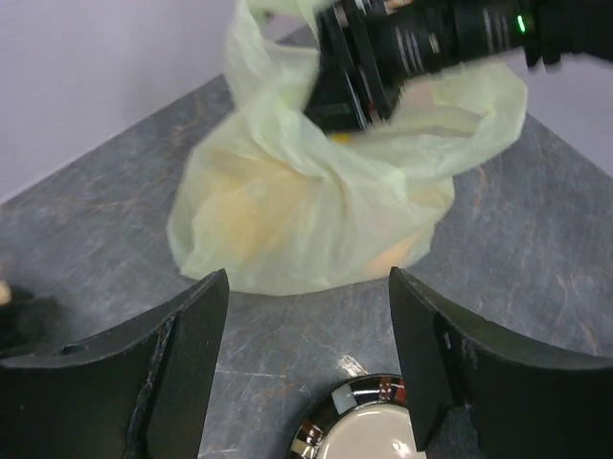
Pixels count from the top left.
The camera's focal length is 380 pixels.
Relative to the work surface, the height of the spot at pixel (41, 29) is 169 mm.
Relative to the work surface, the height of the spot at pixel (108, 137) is 0 mm.
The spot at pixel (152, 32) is 115 mm above the work surface.
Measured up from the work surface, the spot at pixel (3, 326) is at 82 mm.
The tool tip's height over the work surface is 321 mm.
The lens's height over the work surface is 464 mm.
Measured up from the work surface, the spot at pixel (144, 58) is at 85 mm.
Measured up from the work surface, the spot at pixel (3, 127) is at 90 mm.
